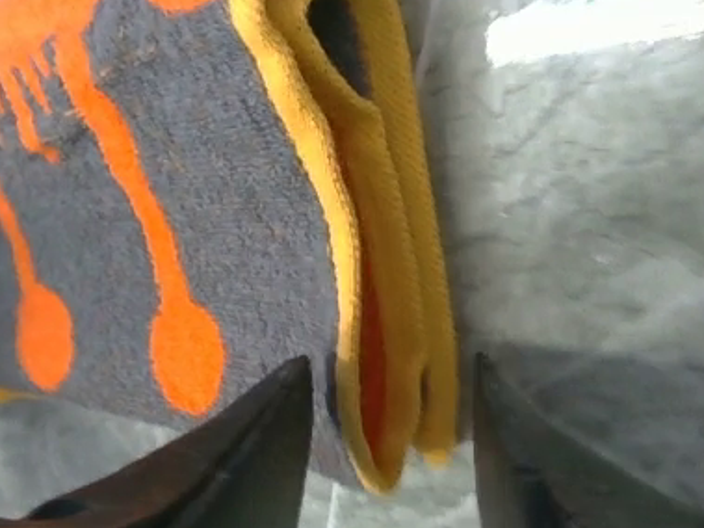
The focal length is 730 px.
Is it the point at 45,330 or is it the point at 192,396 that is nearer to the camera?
the point at 192,396

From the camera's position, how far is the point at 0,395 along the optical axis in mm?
336

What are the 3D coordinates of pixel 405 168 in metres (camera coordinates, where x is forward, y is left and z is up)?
(0.143, -0.011, 0.019)

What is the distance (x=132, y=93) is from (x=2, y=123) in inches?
2.62

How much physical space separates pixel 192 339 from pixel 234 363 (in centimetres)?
1.7

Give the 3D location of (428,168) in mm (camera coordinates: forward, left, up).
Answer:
(151, -16, 20)

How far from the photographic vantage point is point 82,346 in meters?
0.237

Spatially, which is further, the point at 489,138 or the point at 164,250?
the point at 164,250

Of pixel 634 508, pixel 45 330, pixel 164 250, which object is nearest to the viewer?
pixel 634 508

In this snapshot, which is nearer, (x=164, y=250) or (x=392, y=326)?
(x=392, y=326)

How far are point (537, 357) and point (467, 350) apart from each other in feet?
0.056

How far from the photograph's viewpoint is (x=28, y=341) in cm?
26.3

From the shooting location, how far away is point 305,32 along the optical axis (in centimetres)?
12.8

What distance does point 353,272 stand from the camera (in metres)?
0.137

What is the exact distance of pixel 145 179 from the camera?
18.4 centimetres

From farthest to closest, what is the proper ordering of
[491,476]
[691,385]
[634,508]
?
[691,385]
[491,476]
[634,508]

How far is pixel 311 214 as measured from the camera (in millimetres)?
146

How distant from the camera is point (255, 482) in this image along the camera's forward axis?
0.098 m

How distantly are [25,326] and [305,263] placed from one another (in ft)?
0.504

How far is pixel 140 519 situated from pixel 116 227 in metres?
0.146

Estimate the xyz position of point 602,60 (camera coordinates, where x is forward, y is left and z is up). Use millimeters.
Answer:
(122, -43, 35)

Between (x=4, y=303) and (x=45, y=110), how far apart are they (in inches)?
4.07

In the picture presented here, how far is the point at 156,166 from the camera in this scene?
17.8 centimetres
